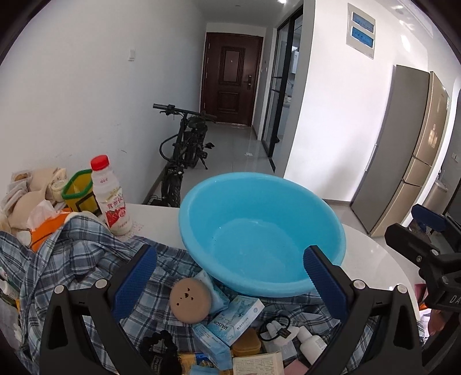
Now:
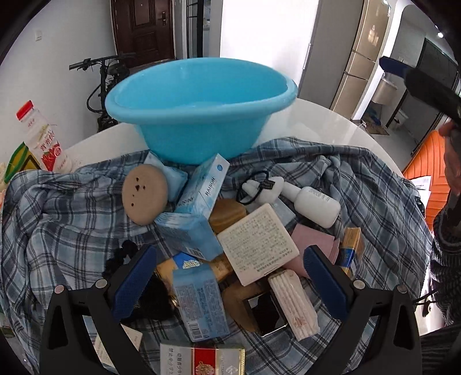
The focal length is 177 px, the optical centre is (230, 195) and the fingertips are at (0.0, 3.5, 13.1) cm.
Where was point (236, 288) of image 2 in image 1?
out of view
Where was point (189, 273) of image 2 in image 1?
[203, 370]
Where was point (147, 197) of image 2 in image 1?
[192, 307]
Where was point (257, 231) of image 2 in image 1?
[260, 367]
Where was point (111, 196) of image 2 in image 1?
[161, 285]
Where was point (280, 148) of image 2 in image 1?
[310, 297]
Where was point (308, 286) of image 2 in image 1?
out of view
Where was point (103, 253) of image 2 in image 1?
[141, 326]
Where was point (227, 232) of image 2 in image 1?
[240, 359]
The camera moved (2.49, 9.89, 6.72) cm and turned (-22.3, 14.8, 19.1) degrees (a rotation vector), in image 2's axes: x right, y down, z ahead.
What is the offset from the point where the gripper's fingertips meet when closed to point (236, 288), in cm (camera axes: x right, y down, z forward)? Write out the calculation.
Match in image 1: out of view, so can't triangulate
Estimated depth ≈ 17.3 cm
Right of the camera ≈ 0.7 cm
Down from the camera ≈ 10.1 cm
From the fingertips = (right, down, depth) - fingertips = (0.7, 10.1, 17.3) - (0.0, 3.5, 13.1) = (0.7, 6.6, 4.2) cm
Between the fingers? no
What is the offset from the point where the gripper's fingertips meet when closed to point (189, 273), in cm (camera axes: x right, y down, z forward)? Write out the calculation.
Match in image 1: (203, 370)
Lens distortion: too large to triangulate
Estimated depth ≈ 15.6 cm
Right of the camera ≈ -3.9 cm
Down from the camera ≈ 7.6 cm
From the fingertips = (right, down, depth) - fingertips = (-3.9, 7.6, 15.6) - (0.0, 3.5, 13.1) = (-3.9, 4.1, 2.5) cm
Between the fingers? no
